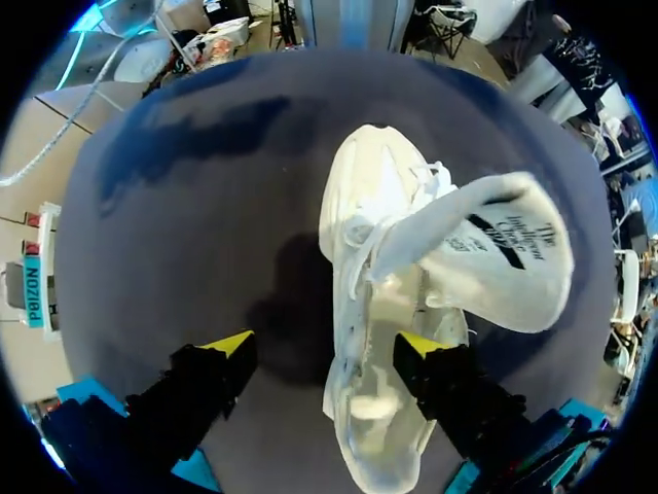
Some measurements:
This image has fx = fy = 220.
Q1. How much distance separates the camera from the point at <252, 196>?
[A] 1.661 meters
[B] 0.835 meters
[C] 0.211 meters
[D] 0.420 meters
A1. [C] 0.211 meters

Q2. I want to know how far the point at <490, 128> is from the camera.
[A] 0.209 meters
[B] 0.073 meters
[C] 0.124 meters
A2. [A] 0.209 meters

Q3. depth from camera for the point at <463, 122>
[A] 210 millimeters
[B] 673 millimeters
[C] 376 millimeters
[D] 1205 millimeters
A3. [A] 210 millimeters

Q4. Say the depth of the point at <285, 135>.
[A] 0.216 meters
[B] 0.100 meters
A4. [A] 0.216 meters

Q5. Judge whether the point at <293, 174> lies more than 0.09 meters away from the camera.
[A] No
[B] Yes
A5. [B] Yes

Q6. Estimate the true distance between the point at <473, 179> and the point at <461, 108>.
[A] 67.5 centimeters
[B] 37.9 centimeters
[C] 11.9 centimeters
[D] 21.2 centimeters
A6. [C] 11.9 centimeters

